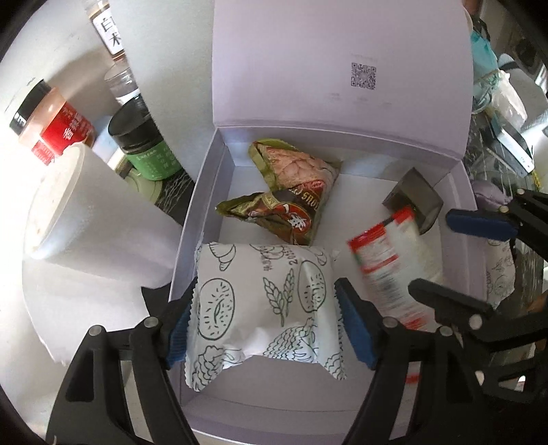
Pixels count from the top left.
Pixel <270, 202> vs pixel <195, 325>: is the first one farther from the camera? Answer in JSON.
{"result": true}
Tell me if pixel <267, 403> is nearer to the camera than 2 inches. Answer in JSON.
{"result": false}
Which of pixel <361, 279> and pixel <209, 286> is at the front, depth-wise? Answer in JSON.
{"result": "pixel <209, 286>"}
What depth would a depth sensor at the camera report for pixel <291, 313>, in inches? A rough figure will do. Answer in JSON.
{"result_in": 3}
